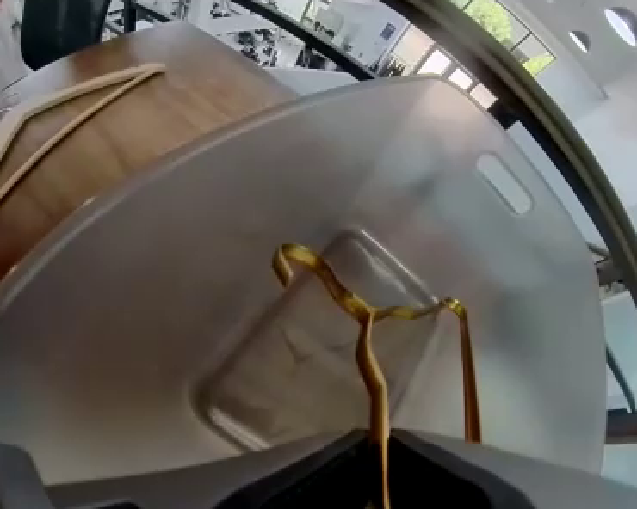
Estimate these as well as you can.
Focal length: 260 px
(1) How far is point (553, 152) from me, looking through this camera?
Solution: About 370mm from the camera.
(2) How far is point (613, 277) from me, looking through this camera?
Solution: About 1286mm from the camera.
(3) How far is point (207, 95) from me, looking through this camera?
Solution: About 425mm from the camera.
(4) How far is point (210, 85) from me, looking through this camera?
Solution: About 440mm from the camera.
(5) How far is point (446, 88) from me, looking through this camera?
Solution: About 195mm from the camera.
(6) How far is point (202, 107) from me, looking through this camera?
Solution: About 407mm from the camera.
